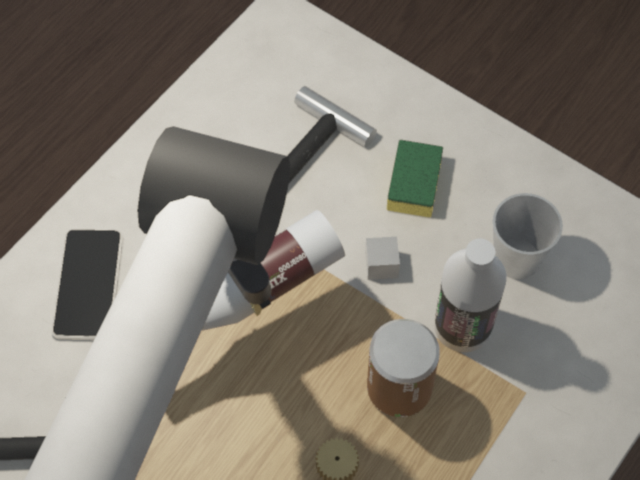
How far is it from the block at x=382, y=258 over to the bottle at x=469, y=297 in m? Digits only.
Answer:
0.16
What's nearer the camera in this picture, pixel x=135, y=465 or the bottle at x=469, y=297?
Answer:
pixel x=135, y=465
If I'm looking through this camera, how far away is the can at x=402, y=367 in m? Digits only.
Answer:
1.28
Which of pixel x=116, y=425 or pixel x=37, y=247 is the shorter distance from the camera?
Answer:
pixel x=116, y=425
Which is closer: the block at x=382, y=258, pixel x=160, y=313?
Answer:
pixel x=160, y=313
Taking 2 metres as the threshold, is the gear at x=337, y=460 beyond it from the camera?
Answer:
No.
